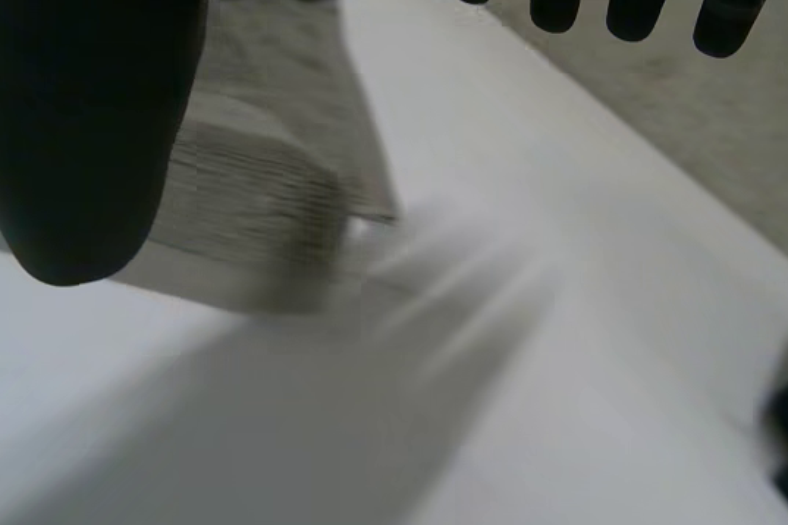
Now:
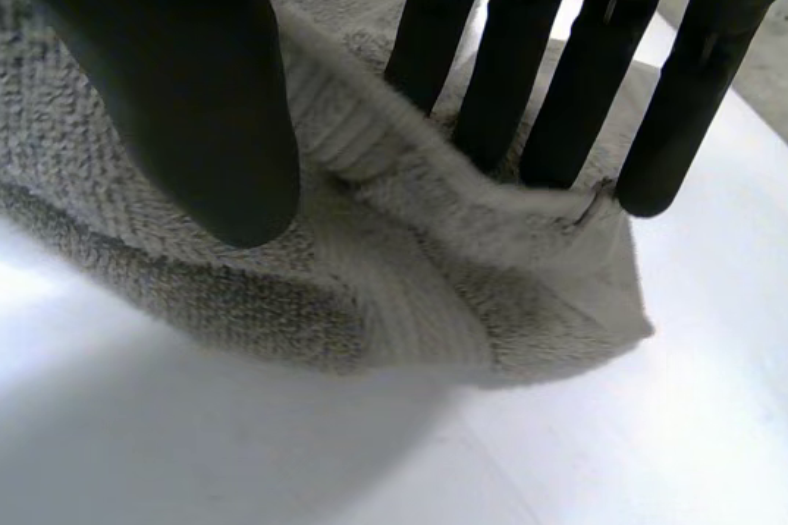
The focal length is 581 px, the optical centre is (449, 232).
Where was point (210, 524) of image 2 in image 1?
out of view
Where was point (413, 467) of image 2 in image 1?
[426, 491]
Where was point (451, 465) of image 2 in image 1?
[456, 485]
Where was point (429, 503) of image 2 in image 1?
[444, 519]
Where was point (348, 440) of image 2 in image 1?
[371, 477]
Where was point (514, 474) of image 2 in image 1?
[507, 485]
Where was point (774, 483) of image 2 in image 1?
[713, 462]
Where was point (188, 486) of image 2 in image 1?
out of view
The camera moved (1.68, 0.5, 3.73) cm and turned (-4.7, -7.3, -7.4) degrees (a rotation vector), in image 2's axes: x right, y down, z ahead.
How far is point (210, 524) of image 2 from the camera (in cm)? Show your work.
Match in image 1: out of view, so can't triangulate
Estimated depth ≈ 12.5 cm
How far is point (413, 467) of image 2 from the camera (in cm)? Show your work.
Match in image 1: (426, 491)
Lens distortion: small
With the camera's turn undone = (426, 491) rotated by (4.7, 7.3, 7.4) degrees = (470, 436)
Shift in x = 470 − 413 = 57 px
Pixels from centre = 470 − 449 = 21 px
Depth = (focal length × move right − pixels from centre × move ahead) / shift = (581 × 1.68 − 21 × 3.73) / 57 = (976.08 − 78.33) / 57 = 897.75 / 57 = 15.8 cm
